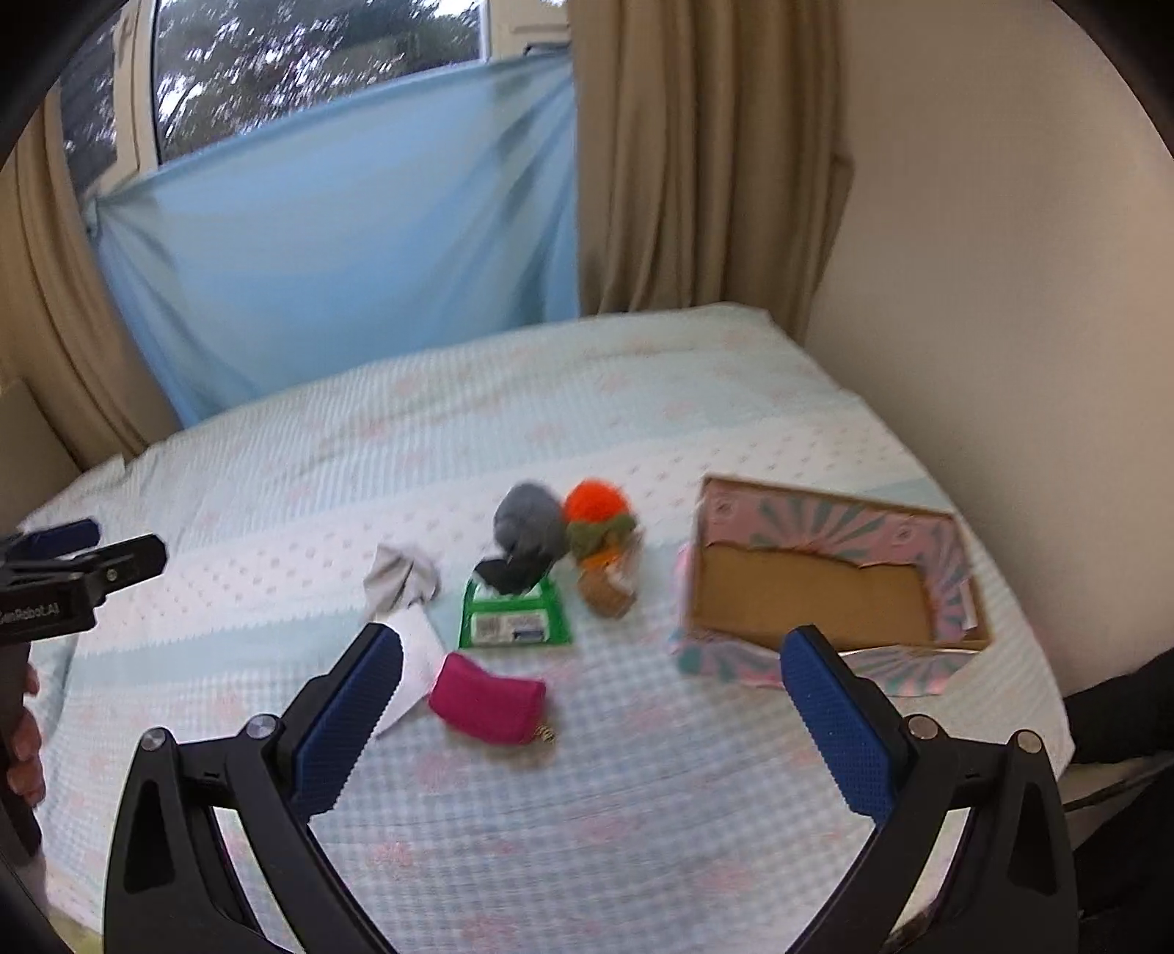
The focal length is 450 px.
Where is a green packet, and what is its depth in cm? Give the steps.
Location: (532, 617)
Edge pixels: (462, 613), (563, 609)
Size in the image = √((563 - 462)² + (613 - 609)²) = 101 px
True size ≈ 10.2 cm
Depth = focal length · true size / size in the image = 450 · 10.2 / 101 = 45.4 cm
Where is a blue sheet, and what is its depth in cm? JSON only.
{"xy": [405, 216], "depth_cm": 78.3}
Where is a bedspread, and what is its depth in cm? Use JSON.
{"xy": [682, 816], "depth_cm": 30.7}
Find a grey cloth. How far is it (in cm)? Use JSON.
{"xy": [401, 577], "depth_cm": 47.6}
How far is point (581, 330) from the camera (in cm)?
76.1
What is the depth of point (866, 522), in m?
0.41
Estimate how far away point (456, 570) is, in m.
0.49
